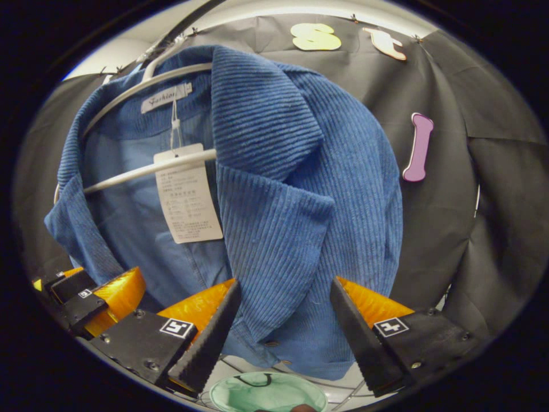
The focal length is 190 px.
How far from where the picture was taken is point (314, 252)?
0.396ft

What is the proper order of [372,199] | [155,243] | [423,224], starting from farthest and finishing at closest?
[423,224]
[155,243]
[372,199]

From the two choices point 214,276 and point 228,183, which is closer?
point 228,183

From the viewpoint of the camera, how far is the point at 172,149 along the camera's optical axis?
0.12 meters

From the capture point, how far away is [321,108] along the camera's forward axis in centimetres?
10.5

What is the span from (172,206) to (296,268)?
112 mm

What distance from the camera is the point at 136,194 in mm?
141

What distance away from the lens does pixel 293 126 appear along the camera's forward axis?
9.7cm

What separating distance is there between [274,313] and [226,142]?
144 mm

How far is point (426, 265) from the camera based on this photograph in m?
0.61

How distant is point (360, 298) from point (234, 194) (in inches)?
4.28

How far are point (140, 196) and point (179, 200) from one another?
2.02 inches

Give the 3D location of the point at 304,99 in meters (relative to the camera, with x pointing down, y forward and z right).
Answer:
(-0.076, 0.097, 0.018)

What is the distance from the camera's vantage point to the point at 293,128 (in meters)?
0.10

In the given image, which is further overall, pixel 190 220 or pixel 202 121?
pixel 190 220

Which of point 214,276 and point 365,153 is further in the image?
point 214,276

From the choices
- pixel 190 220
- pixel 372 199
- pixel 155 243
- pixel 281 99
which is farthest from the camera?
pixel 155 243

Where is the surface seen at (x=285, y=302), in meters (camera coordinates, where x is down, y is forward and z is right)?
(0.085, 0.123, 0.007)

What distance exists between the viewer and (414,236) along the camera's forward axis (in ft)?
2.02

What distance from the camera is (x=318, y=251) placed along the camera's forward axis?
0.12 m

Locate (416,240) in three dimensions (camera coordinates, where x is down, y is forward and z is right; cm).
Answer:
(17.0, 61.6, 62.2)

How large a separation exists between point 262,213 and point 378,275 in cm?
11.2

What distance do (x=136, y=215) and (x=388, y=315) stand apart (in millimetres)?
230
